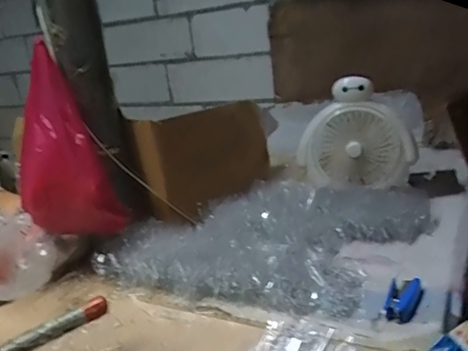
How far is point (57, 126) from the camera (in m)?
0.683
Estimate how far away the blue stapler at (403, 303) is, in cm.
63.8
